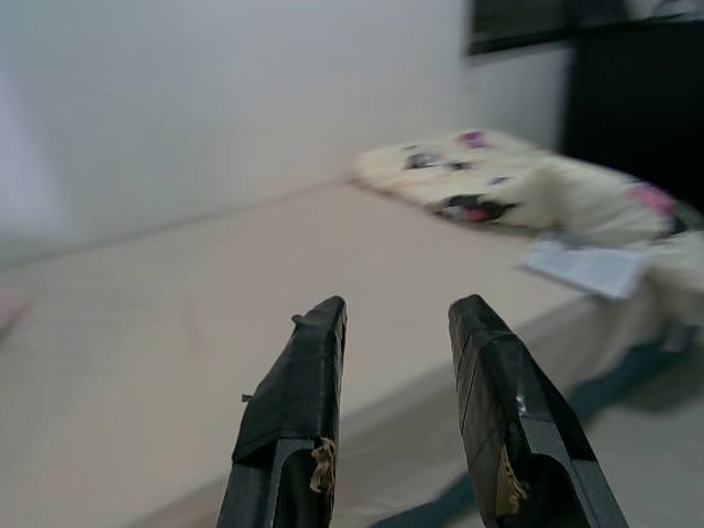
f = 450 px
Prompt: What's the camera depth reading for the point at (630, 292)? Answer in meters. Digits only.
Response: 0.852

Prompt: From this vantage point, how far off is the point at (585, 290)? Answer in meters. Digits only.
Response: 0.839

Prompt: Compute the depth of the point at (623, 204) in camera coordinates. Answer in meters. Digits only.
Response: 0.875

